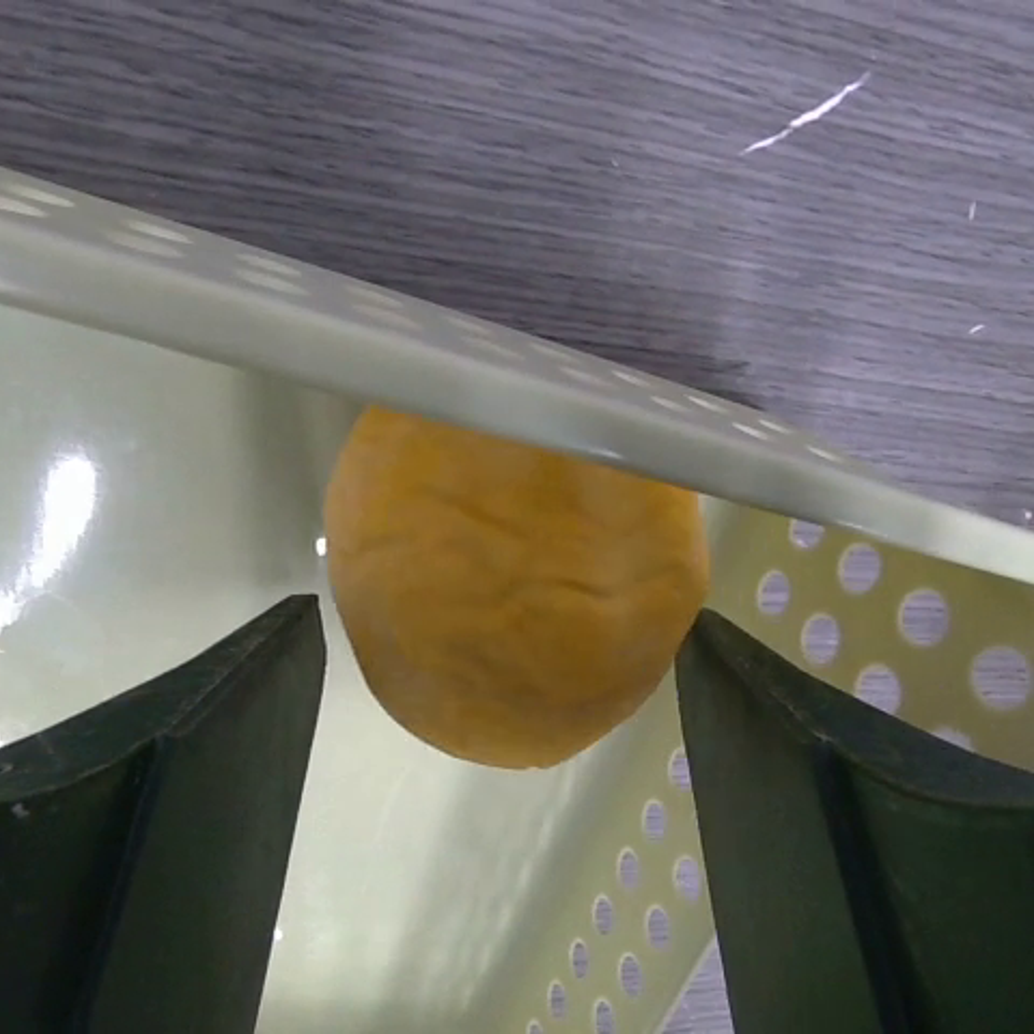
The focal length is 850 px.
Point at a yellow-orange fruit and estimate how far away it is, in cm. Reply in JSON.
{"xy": [520, 587], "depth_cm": 11.8}
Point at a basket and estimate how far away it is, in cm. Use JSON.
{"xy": [171, 468], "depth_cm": 14.8}
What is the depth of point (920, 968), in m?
0.066
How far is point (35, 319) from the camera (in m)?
0.132
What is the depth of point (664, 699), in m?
0.188
